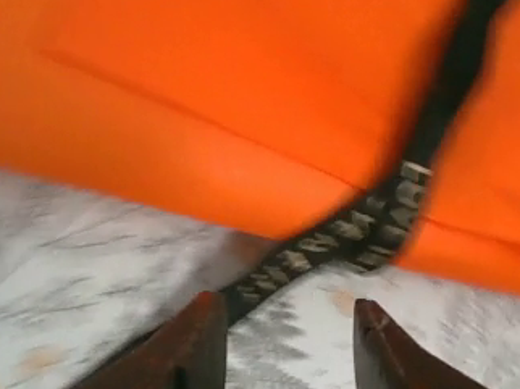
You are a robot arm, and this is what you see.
Does the orange paper at x=186, y=26 appear to the left or to the right of the narrow black pale-lettered ribbon at x=362, y=234 in the frame?
Answer:
left
From the narrow black pale-lettered ribbon at x=362, y=234, is the orange paper at x=186, y=26 down or up in the frame?
Answer:
up
